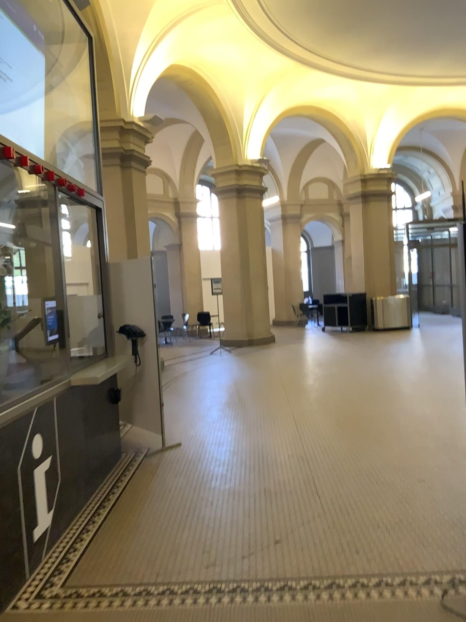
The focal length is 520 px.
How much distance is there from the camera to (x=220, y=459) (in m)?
4.75

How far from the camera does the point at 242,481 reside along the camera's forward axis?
422cm

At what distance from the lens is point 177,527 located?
3.47 meters

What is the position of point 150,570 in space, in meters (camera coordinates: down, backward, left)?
(1.52, -2.95, 0.46)

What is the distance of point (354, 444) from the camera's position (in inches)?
193

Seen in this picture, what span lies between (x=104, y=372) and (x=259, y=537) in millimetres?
1797

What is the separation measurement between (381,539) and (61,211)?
3060mm

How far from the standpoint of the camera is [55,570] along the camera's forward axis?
117 inches

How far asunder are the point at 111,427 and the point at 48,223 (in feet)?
6.66

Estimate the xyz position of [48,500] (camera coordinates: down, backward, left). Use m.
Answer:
(1.24, -3.29, 1.16)

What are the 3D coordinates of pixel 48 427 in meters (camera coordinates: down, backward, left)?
(0.78, -3.27, 1.16)

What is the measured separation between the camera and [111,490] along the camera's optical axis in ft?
13.6

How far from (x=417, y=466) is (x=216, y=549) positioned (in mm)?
1983

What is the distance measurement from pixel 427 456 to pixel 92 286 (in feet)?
11.0

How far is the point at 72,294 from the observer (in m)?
4.15

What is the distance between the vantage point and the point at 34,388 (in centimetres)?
313

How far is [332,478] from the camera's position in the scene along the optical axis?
13.6 ft

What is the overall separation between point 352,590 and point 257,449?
91.8 inches
